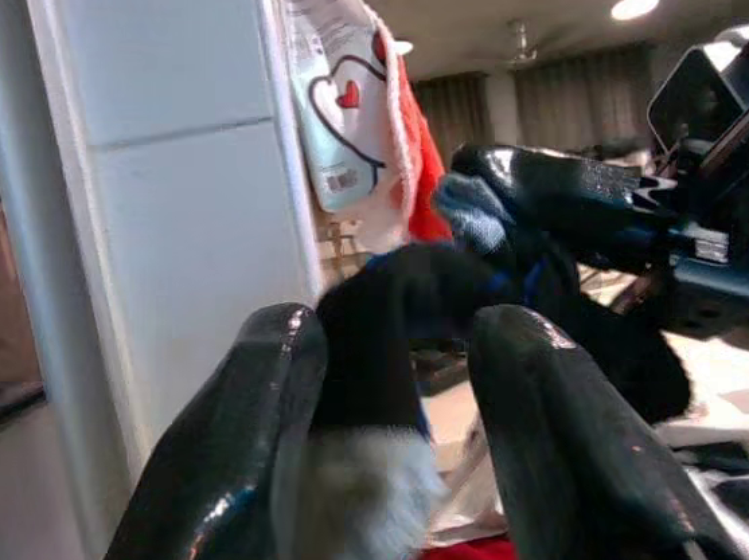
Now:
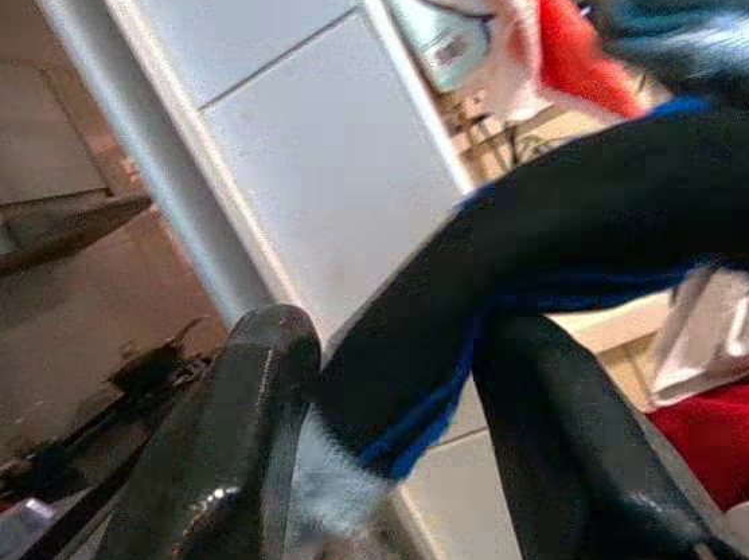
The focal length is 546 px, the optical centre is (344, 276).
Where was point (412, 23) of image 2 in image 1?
[315, 145]
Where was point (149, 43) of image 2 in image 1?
[62, 72]
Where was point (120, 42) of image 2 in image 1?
[30, 59]
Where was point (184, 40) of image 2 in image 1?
[99, 83]
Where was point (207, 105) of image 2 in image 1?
[99, 148]
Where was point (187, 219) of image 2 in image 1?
[37, 250]
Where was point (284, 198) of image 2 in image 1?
[147, 261]
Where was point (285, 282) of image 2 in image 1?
[121, 341]
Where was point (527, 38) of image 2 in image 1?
[407, 193]
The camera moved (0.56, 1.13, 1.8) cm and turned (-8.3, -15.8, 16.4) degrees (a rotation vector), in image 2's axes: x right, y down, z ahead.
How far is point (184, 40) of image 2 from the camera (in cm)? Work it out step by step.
Match in image 1: (99, 83)
Lens distortion: small
With the camera's turn undone = (99, 83) rotated by (8.3, 15.8, -16.4) degrees = (202, 68)
Shift in y = 68 − 40 = 28 px
Pixels from centre = 68 − 276 = -208 px
Depth = (focal length × move down − pixels from centre × move ahead) ÷ shift = (546 × 1.13 − (-208) × 1.8) ÷ 28 = (616.98 − (-374.4)) ÷ 28 = 991.38 ÷ 28 = 35.4 cm
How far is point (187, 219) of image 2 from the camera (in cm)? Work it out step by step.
Match in image 1: (37, 250)
Lens distortion: small
With the camera's turn undone = (37, 250) rotated by (8.3, 15.8, -16.4) degrees = (203, 237)
Shift in y = 237 − 219 = 18 px
Pixels from centre = 237 − 276 = -39 px
Depth = (focal length × move down − pixels from centre × move ahead) ÷ shift = (546 × 1.13 − (-39) × 1.8) ÷ 18 = (616.98 − (-70.2)) ÷ 18 = 687.18 ÷ 18 = 38.2 cm
